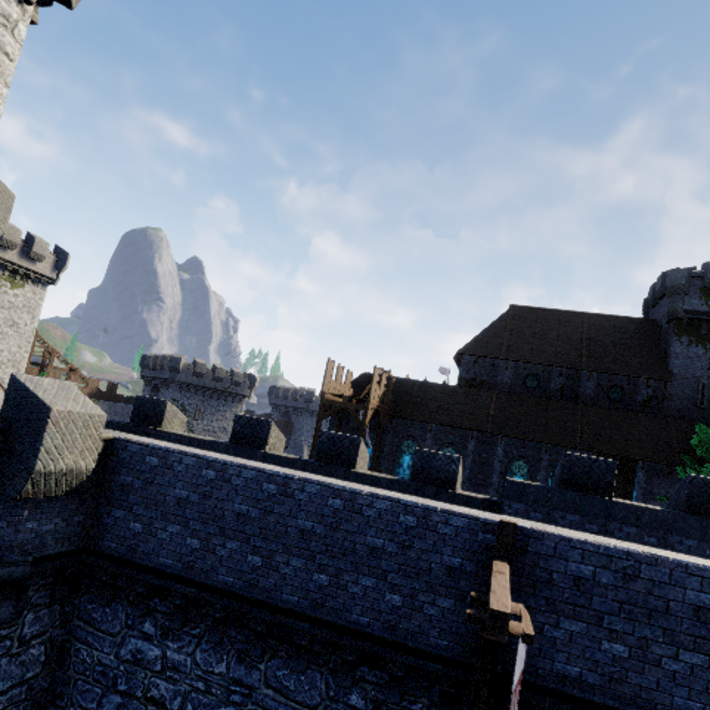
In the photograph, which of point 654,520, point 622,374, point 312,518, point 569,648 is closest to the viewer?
point 569,648

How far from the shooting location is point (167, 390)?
58.5 meters

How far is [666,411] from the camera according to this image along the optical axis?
32.3m

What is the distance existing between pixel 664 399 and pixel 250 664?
33.7 metres

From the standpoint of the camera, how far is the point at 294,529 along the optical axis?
31.5 ft

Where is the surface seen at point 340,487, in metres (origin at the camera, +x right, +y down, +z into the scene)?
(-0.27, 2.73, 9.50)

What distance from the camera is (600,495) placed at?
11.7m

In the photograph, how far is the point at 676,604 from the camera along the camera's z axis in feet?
24.1

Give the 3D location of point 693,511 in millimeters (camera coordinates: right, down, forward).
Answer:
(8455, 3920, 11015)

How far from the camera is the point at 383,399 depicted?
31.4 metres

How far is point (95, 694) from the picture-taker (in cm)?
1069

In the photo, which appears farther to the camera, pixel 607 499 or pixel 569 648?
pixel 607 499

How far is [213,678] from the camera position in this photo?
32.6ft

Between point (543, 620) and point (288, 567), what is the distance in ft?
16.3

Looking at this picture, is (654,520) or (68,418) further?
(654,520)

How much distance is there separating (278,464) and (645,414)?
29.6m

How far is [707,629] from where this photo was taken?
23.4ft

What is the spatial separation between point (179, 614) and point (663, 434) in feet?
103

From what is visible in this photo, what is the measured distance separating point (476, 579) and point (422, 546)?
1122 millimetres

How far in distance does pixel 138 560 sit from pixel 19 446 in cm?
339

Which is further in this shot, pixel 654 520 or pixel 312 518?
pixel 654 520

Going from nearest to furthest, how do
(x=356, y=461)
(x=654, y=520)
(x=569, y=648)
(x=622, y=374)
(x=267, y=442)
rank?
(x=569, y=648) → (x=654, y=520) → (x=356, y=461) → (x=267, y=442) → (x=622, y=374)

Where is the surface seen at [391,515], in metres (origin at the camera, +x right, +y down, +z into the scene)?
(0.75, 3.19, 9.07)
